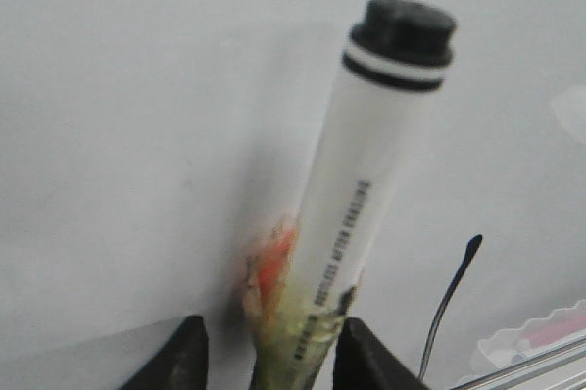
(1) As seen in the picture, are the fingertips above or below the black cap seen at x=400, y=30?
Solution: Below.
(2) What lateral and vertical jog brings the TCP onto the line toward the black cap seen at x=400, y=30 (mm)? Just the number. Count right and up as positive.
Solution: [17, 72]
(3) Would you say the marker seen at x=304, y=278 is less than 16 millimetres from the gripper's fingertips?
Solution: No.
